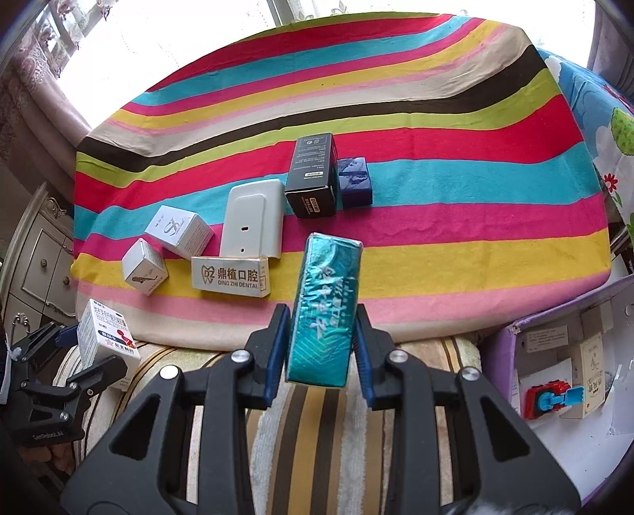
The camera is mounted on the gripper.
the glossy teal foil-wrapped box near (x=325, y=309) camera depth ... 101 mm
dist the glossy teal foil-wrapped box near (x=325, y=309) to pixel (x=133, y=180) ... 488 mm
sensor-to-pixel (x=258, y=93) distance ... 425 mm
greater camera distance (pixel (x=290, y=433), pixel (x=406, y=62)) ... Pixel (x=406, y=62)
